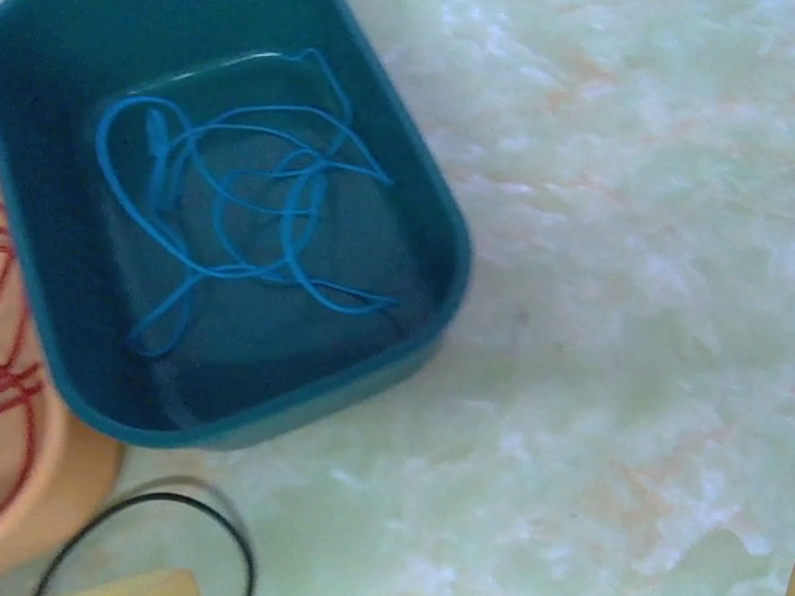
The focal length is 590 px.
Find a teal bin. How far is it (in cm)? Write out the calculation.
Location: (450, 257)
Endpoints: (12, 224), (465, 224)
Size in the image = 465 − 12 = 453 px
Actual size ≈ 17.6 cm
Distance from the camera = focal length × actual size / size in the image = 590 × 17.6 / 453 = 22.9 cm
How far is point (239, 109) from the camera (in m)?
0.32
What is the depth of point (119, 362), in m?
0.25
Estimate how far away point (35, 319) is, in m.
0.21
